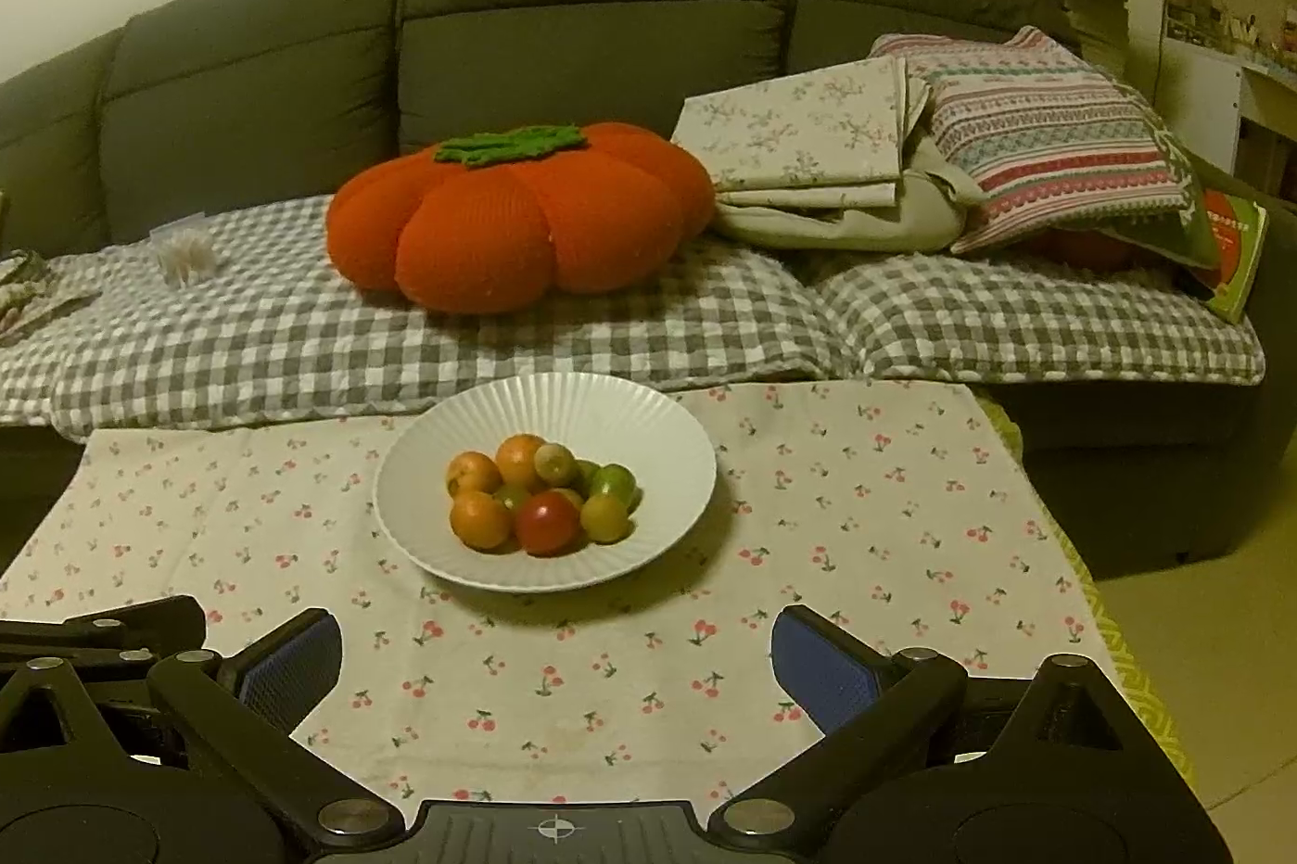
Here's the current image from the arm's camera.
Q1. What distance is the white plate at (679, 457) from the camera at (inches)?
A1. I'd estimate 17.1 inches.

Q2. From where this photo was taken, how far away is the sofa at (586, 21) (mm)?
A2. Close to 853 millimeters.

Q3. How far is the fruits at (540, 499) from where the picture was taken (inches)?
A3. Roughly 15.4 inches.

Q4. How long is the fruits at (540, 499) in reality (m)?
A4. About 0.115 meters, I think.

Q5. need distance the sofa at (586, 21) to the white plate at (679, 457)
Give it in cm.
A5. 74.6 centimeters or so.

